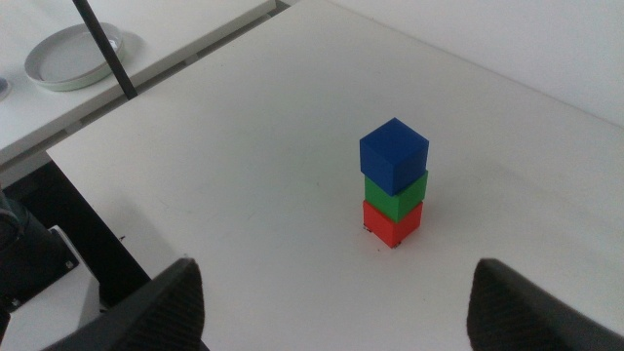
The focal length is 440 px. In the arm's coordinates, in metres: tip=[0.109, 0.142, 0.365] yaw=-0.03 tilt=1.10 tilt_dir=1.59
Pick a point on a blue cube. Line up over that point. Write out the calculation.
Blue cube: pixel (393, 147)
Going straight down, the gripper lands: below the picture
Gap right in the picture ≈ 0.054 m
Gap up in the picture ≈ 0.254 m
Picture right, in the arm's axes = (cos(yaw), sin(yaw)) = (cos(-0.03), sin(-0.03)) = (1.000, -0.030)
Picture up, in the arm's axes = (-sin(yaw), cos(yaw)) = (0.030, 1.000)
Move = gap right · picture right + gap up · picture up = 0.054 · (1.000, -0.030) + 0.254 · (0.030, 1.000) = (0.062, 0.252) m
Target = tip + move = (0.109, 0.142) + (0.062, 0.252) = (0.171, 0.394) m
Length of the move = √(0.062² + 0.252²) = 0.260 m
Already lined up (within 0.02 m)? 0.260 ≥ 0.02, so no
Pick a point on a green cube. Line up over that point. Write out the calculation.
Green cube: pixel (395, 206)
Going straight down, the gripper lands: below the picture
Gap right in the picture ≈ 0.058 m
Gap up in the picture ≈ 0.236 m
Picture right, in the arm's axes = (cos(yaw), sin(yaw)) = (cos(-0.03), sin(-0.03)) = (1.000, -0.030)
Picture up, in the arm's axes = (-sin(yaw), cos(yaw)) = (0.030, 1.000)
Move = gap right · picture right + gap up · picture up = 0.058 · (1.000, -0.030) + 0.236 · (0.030, 1.000) = (0.065, 0.234) m
Target = tip + move = (0.109, 0.142) + (0.065, 0.234) = (0.174, 0.376) m
Length of the move = √(0.065² + 0.234²) = 0.243 m
Already lined up (within 0.02 m)? 0.243 ≥ 0.02, so no
